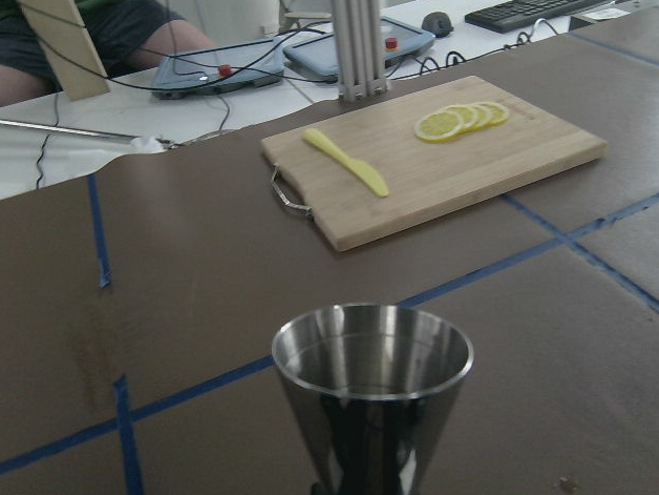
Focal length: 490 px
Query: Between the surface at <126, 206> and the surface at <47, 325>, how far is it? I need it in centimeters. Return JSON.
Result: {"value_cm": 17.7}
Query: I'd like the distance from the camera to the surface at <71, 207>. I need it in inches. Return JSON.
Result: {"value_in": 22.8}
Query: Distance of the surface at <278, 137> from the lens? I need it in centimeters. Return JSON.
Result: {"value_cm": 62.2}
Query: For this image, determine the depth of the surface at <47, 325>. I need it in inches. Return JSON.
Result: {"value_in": 17.1}
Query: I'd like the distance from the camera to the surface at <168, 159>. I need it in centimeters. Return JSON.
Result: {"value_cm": 64.5}
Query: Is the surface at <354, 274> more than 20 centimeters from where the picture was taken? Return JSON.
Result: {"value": true}
